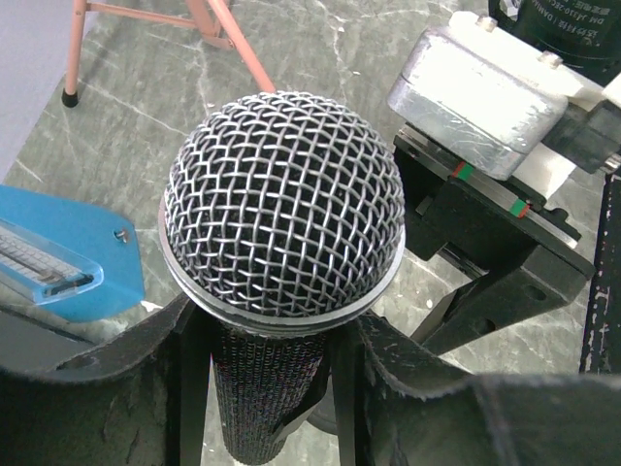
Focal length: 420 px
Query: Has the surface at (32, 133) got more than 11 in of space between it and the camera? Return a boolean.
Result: True
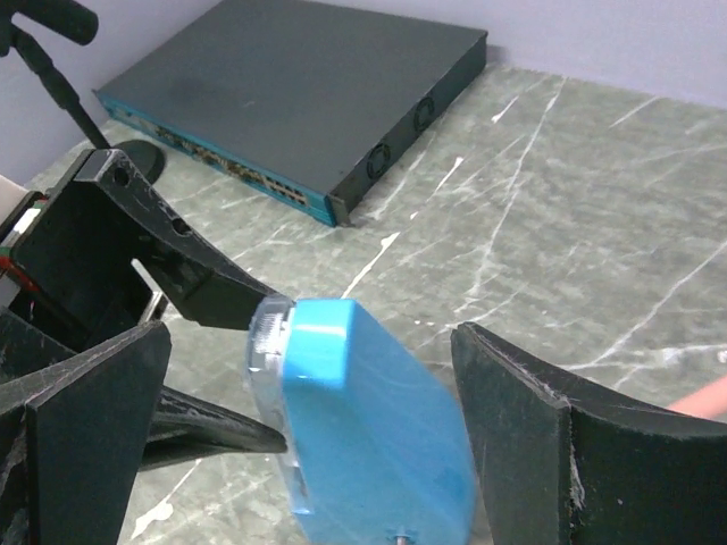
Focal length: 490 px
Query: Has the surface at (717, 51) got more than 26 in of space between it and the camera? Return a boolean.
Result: False
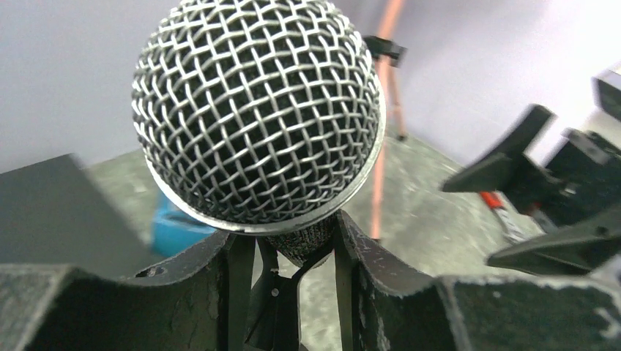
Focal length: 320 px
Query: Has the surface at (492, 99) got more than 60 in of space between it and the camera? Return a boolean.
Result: False
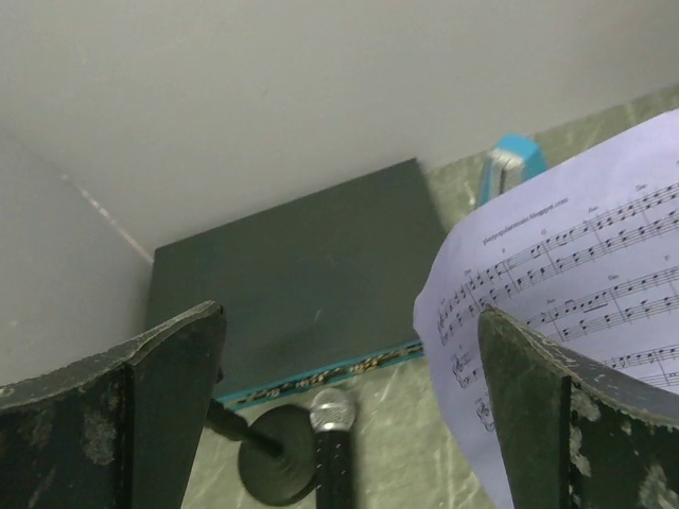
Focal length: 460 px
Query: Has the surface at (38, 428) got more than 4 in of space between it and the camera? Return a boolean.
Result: False
